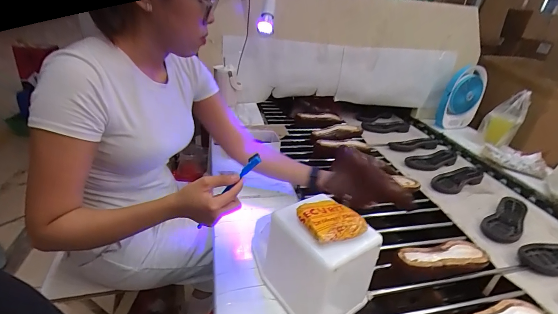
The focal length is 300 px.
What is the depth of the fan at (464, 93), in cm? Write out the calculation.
Edge pixels: (475, 65), (448, 129)
True size: about 35.8 cm
Size in the image = sqrt((475 - 448)^2 + (129 - 65)^2) = 69 px
Distance = focal length * true size / size in the image = 300 * 35.8 / 69 = 155.7 cm
